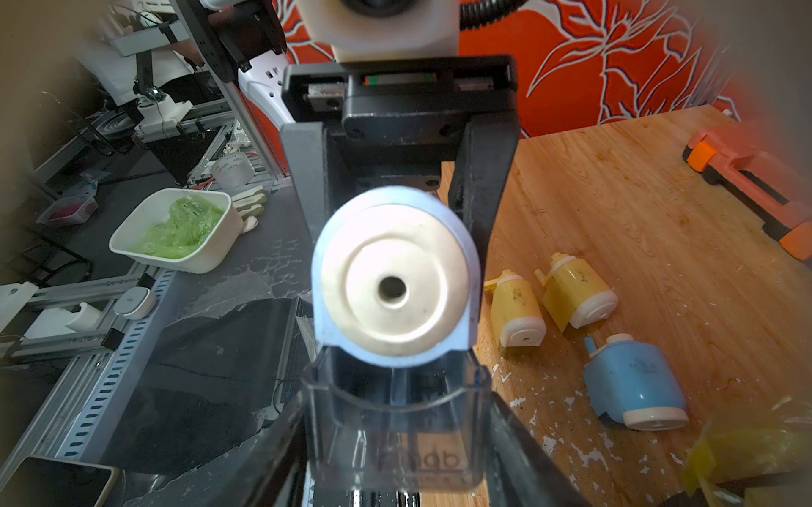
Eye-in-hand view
Determine the physical width of the yellow sharpener at column 516, row 312. Roughly is fine.
Best guess: 6 cm.
The yellow sharpener at column 516, row 312 or the table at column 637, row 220: which one is farther away from the camera?
The table.
Estimate depth: the shavings. Roughly is fine.
That's 30 cm.
What's the depth of the loose blue sharpener at column 632, row 386 in this frame? Roughly is fine.
Roughly 27 cm from the viewpoint.
